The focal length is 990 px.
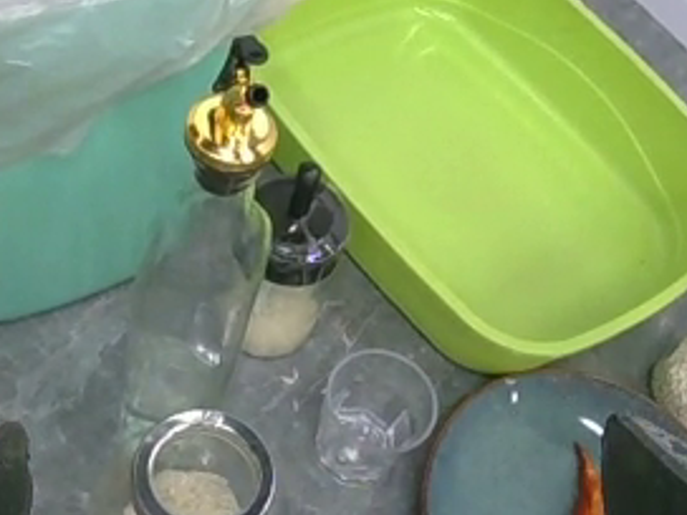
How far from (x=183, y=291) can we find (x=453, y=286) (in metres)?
0.294

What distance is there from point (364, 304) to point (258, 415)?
113 millimetres

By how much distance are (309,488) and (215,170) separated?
0.269m

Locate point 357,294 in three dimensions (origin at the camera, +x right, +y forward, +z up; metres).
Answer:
(0.009, 0.670, -0.025)

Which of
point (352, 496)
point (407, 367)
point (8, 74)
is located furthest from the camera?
point (407, 367)

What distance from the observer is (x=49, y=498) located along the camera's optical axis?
54.3 centimetres

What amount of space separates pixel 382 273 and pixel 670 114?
262mm

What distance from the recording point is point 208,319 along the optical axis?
0.443 meters

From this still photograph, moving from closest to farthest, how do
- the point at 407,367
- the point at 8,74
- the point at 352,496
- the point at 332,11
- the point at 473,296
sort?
the point at 8,74, the point at 352,496, the point at 407,367, the point at 473,296, the point at 332,11

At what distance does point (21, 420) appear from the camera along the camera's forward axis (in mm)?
564

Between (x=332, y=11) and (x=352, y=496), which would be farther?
(x=332, y=11)

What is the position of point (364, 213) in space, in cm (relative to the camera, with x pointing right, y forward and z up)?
(1.3, 60.7, 2.6)

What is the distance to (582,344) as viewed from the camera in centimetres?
58.9

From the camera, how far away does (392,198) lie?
0.722 metres

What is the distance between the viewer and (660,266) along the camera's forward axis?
734 mm

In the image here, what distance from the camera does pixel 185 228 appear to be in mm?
413

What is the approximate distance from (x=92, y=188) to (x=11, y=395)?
5.75 inches

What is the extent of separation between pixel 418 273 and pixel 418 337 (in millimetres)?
81

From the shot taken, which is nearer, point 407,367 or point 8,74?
point 8,74

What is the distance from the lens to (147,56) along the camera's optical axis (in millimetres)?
429

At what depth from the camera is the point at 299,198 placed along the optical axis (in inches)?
21.34

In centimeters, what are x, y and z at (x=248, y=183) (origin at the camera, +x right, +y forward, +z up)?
(-3.7, 38.8, 2.9)

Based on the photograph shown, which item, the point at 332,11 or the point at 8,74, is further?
the point at 332,11
